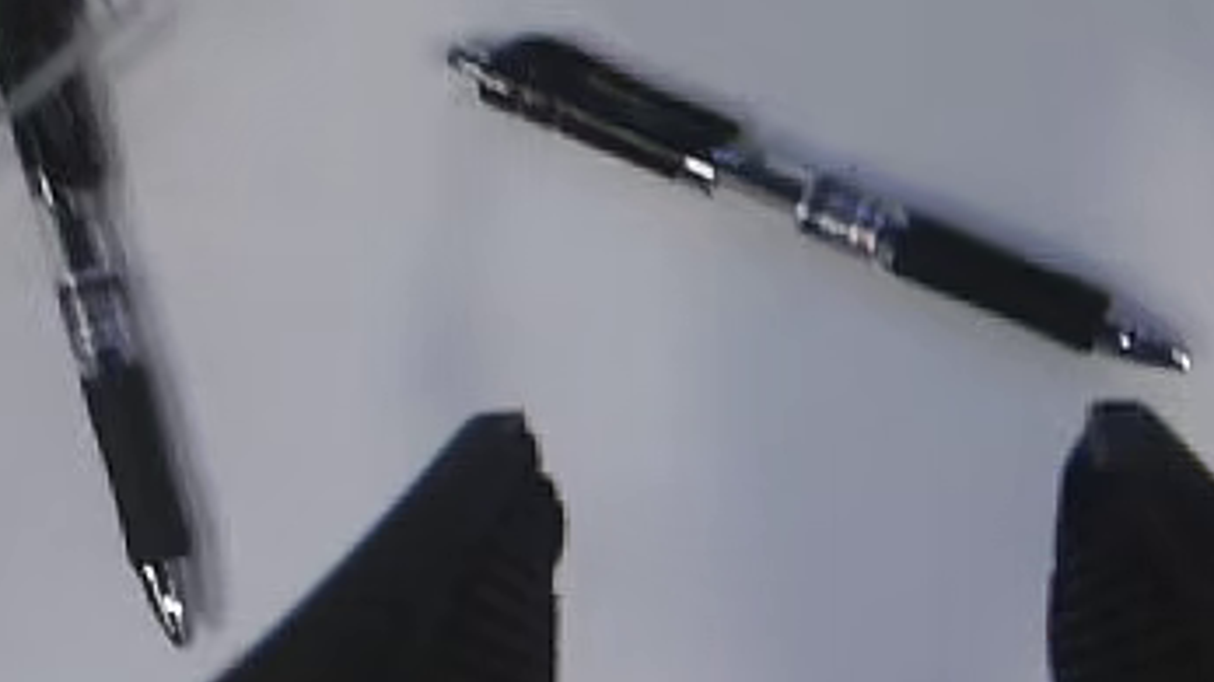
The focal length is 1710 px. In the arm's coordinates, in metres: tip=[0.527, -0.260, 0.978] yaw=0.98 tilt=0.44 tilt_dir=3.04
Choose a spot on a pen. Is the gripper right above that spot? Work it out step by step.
Pen: at (540, 78)
Spot straight below the gripper: (1006, 196)
Gap right in the picture: about -0.088 m
Gap up in the picture: about 0.022 m
Picture right, in the arm's axes = (cos(yaw), sin(yaw)) = (cos(0.98), sin(0.98)) = (0.557, 0.830)
Picture up, in the arm's axes = (-sin(yaw), cos(yaw)) = (-0.830, 0.557)
Move = gap right * picture right + gap up * picture up = -0.088 * (0.557, 0.830) + 0.022 * (-0.830, 0.557) = (-0.067, -0.061) m
New position = tip + move = (0.527, -0.260) + (-0.067, -0.061) = (0.460, -0.321) m
Distance to move = sqrt((-0.067)^2 + (-0.061)^2) = 0.091 m
Lined up (within 0.02 m)? 0.091 >= 0.02, so no
